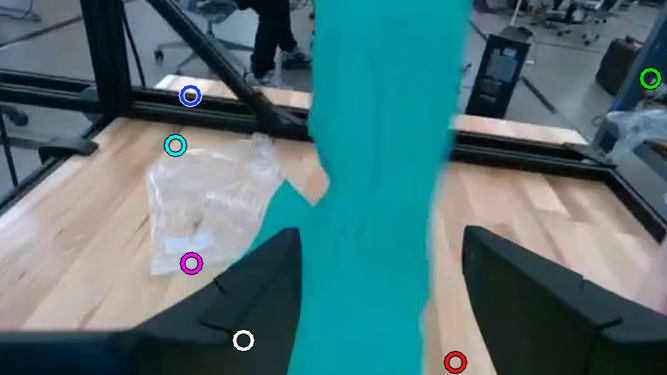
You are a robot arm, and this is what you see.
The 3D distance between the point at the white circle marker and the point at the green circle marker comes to 209.3 centimetres.
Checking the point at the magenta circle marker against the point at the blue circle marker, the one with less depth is the point at the magenta circle marker.
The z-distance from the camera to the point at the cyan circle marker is 55.0 centimetres.
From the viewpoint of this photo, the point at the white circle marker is 6.2 centimetres away.
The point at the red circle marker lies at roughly 32.6 centimetres from the camera.
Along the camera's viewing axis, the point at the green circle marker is 162.5 centimetres out.
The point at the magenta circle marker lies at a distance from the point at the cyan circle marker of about 22.5 centimetres.
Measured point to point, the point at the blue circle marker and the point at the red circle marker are 52.6 centimetres apart.
